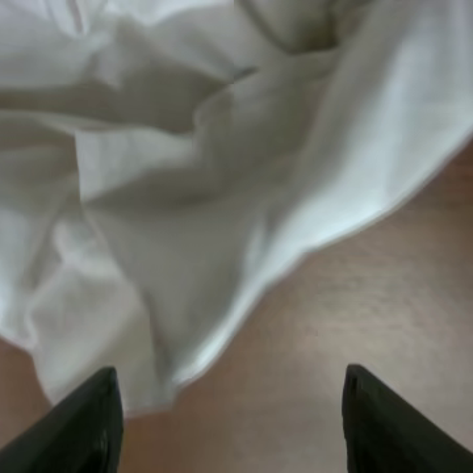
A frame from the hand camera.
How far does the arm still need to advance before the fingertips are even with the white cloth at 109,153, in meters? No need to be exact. 0.06 m.
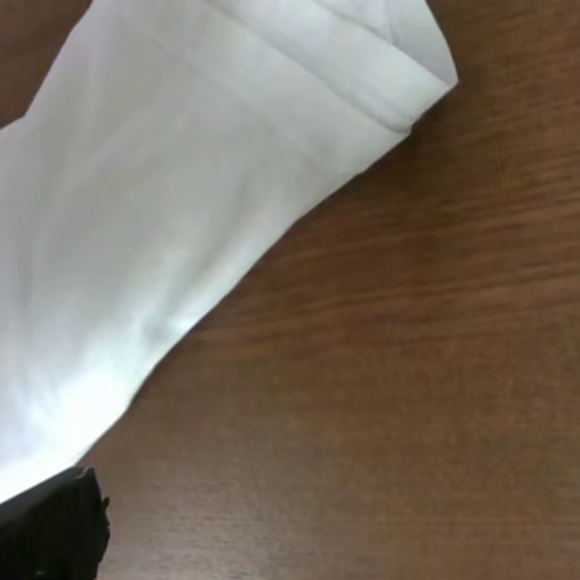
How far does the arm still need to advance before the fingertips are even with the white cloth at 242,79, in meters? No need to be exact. 0.13 m.
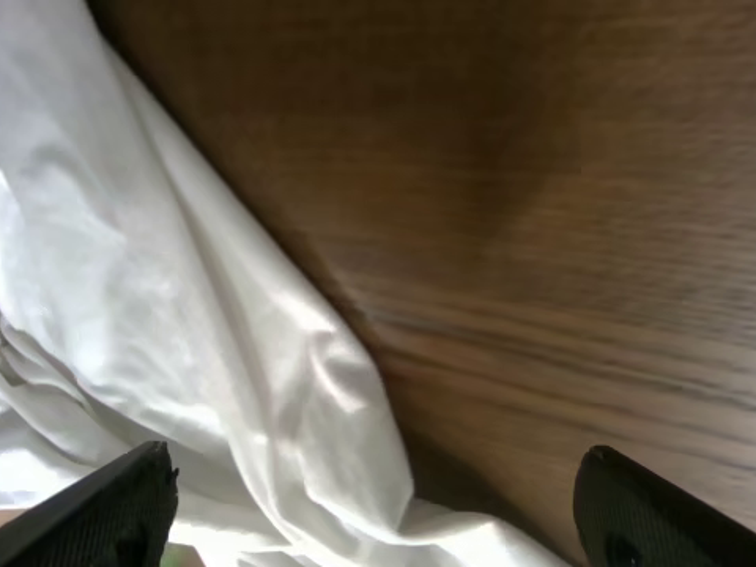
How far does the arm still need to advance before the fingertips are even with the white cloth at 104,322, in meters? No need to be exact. 0.12 m.
